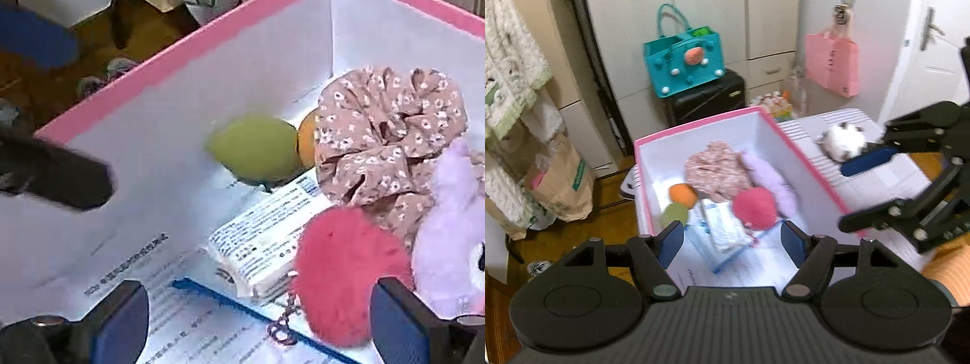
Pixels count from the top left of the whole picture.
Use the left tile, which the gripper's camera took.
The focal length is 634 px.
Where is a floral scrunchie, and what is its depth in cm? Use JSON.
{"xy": [386, 123], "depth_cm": 31.1}
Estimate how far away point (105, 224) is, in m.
0.34
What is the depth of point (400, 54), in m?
0.37
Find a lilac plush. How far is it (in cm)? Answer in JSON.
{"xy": [465, 243], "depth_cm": 26.9}
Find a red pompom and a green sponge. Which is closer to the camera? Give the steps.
Red pompom: pixel (347, 273), depth ≈ 27.5 cm
Green sponge: pixel (254, 146), depth ≈ 36.8 cm
Comparison: 27.5 < 36.8
Answer: red pompom
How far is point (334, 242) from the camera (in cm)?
28.4
